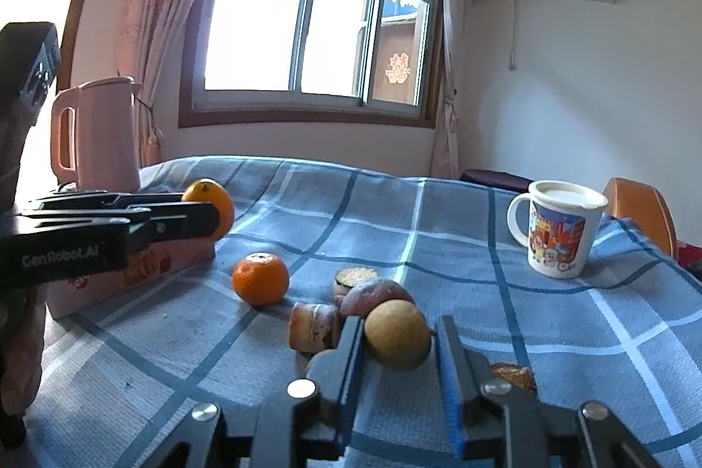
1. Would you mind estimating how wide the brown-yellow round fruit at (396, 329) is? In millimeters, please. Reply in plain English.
The true width of the brown-yellow round fruit at (396, 329) is 21 mm.
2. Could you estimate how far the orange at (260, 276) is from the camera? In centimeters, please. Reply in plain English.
The orange at (260, 276) sits 23.3 cm from the camera.
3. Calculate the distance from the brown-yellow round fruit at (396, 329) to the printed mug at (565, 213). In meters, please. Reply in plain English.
Measured point to point, the brown-yellow round fruit at (396, 329) and the printed mug at (565, 213) are 0.283 m apart.
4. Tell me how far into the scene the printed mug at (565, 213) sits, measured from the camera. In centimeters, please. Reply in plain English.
The camera is separated from the printed mug at (565, 213) by 31.6 cm.
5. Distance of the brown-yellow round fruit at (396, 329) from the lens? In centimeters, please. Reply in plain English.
The camera is separated from the brown-yellow round fruit at (396, 329) by 10.7 cm.
